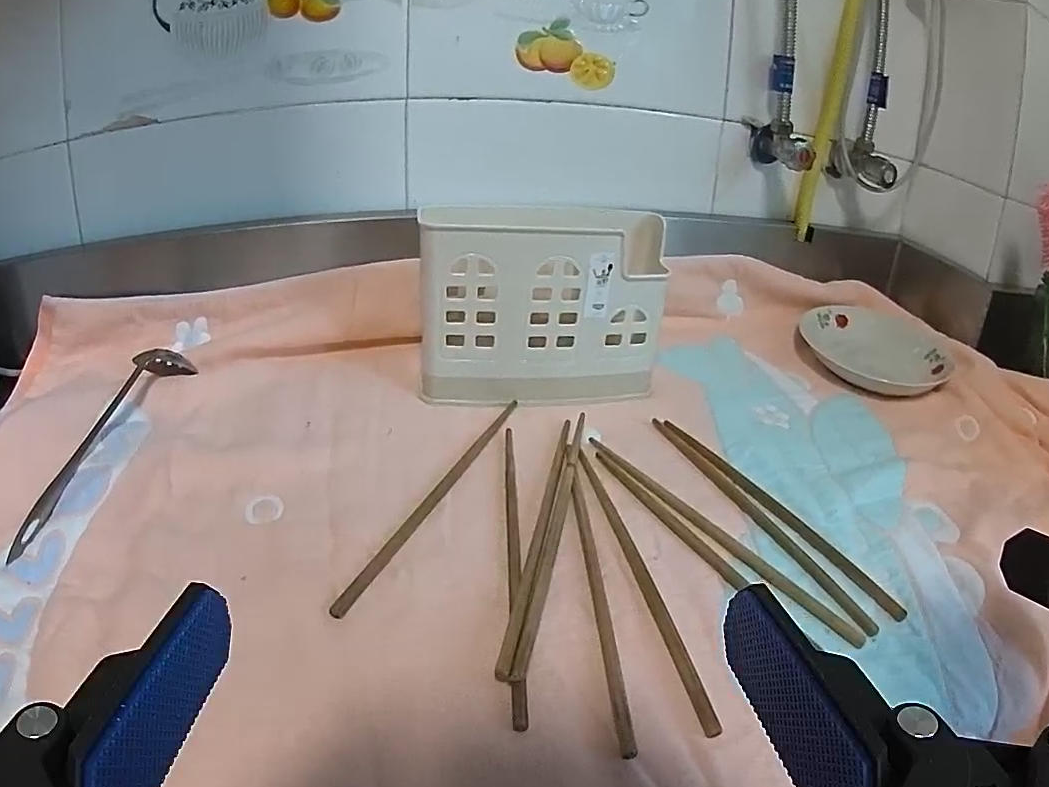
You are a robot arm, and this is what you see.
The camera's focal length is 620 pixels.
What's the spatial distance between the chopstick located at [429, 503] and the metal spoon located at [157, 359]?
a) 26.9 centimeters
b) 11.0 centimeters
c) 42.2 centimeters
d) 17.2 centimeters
a
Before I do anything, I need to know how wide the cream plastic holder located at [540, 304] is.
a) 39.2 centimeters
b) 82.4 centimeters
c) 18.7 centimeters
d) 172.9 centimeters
c
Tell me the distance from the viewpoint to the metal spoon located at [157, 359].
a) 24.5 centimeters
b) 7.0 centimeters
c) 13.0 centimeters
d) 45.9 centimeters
d
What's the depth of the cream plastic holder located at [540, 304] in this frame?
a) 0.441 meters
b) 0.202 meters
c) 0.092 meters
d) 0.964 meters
a
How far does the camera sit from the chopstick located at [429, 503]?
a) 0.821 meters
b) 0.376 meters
b
